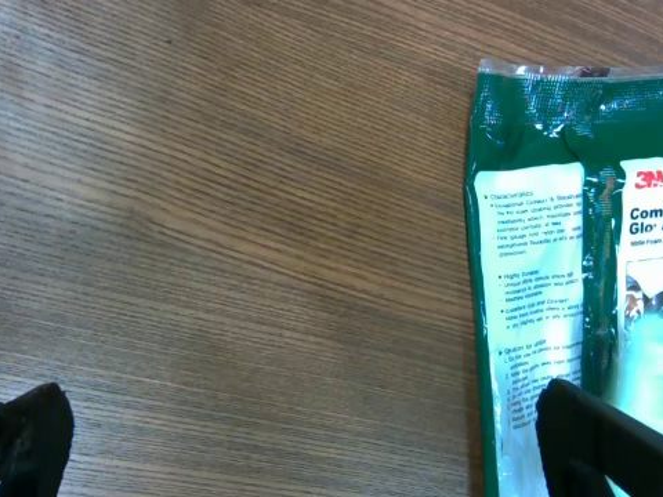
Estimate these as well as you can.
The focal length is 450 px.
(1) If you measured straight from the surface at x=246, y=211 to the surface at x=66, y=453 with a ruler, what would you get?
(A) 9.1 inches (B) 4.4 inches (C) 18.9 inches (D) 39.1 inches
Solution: B
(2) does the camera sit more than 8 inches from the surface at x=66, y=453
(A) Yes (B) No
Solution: B
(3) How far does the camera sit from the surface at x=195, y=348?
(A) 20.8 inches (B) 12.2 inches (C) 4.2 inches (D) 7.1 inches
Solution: D
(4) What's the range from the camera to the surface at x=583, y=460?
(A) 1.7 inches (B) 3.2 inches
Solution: B
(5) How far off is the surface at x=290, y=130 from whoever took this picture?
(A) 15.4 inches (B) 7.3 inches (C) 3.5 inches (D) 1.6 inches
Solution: B
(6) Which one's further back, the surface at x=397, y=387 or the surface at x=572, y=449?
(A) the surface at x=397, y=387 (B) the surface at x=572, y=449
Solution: A
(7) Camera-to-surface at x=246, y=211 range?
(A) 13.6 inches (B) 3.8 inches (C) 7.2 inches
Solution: C
